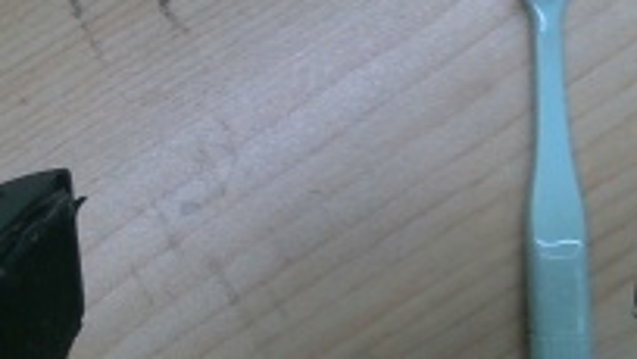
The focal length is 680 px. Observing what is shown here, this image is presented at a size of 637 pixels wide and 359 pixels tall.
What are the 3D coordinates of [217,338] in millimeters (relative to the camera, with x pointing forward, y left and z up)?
(166, 25, -39)

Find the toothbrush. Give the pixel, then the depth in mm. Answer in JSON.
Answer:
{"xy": [557, 241], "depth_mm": 152}

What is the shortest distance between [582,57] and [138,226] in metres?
0.114

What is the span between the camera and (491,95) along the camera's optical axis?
160 millimetres

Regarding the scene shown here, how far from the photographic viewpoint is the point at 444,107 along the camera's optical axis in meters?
0.161

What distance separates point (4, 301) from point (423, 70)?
11.4cm

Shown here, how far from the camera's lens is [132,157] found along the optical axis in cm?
16.9

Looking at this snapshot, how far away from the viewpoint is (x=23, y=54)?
0.173 metres

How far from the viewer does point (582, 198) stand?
0.157 meters

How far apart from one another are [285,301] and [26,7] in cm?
10.2

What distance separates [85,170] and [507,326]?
0.359 ft

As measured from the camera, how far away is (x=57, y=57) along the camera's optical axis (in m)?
0.172

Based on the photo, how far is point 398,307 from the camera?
0.161 metres

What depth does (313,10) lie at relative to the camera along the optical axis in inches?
6.50

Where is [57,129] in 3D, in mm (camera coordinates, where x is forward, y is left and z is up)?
(172, 67, 13)
